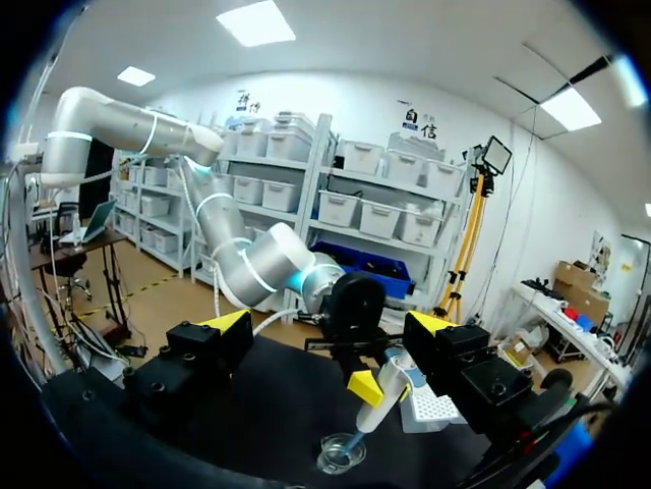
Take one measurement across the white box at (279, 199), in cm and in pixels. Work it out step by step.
Physical span: about 23.4 cm
Edges: (278, 210), (282, 182)
Span in pixels = sqrt((282 - 278)^2 + (210 - 182)^2) = 28 px
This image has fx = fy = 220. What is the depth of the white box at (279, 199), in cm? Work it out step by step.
Distance = focal length * physical span / span in pixels = 220 * 23.4 / 28 = 183.9 cm
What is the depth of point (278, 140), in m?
1.602
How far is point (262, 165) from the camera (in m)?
2.122
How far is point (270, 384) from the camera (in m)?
0.384
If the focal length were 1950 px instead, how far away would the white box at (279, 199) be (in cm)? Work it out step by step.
Distance = focal length * physical span / span in pixels = 1950 * 23.4 / 28 = 1629.6 cm
